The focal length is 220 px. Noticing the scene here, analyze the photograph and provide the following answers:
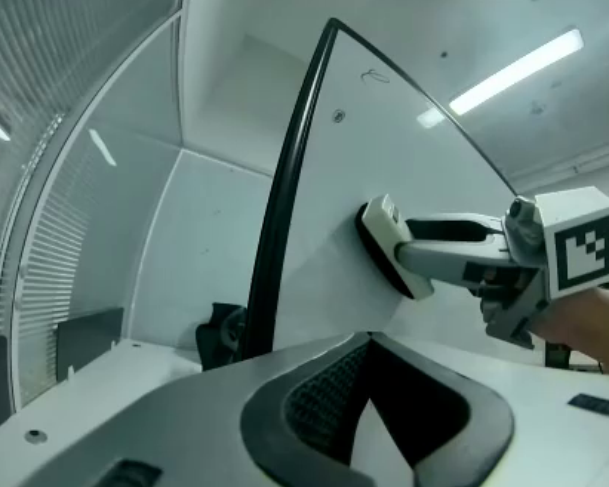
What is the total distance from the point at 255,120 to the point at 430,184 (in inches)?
87.61

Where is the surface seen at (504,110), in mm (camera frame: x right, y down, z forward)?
(1921, -1336, 1396)

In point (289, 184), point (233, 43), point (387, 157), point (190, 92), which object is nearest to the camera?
point (289, 184)

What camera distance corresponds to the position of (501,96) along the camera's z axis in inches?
50.69

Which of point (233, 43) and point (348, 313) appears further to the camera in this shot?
point (233, 43)

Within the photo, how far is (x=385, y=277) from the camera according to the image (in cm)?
21.9

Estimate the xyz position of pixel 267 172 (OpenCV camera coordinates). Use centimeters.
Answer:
(-37.4, -67.6, 213.8)

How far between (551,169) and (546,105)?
3.625ft

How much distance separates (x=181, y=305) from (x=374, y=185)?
1.901 meters

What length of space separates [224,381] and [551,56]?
2.144 meters

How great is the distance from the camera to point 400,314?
0.231 m

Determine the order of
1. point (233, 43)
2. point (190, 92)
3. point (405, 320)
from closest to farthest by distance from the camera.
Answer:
1. point (405, 320)
2. point (190, 92)
3. point (233, 43)

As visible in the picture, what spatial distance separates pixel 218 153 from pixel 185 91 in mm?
654

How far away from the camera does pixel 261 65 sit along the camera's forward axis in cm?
208.1

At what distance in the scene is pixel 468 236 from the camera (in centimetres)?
20.1

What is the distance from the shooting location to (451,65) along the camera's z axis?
1590 millimetres

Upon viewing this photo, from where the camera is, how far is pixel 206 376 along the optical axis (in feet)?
0.248

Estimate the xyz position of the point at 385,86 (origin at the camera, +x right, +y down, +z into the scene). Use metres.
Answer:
(0.119, -0.254, 0.290)

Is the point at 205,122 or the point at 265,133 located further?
the point at 265,133

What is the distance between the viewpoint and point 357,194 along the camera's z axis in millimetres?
231

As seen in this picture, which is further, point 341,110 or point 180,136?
point 180,136

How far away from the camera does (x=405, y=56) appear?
171.9 centimetres

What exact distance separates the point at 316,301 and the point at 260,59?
284.1cm
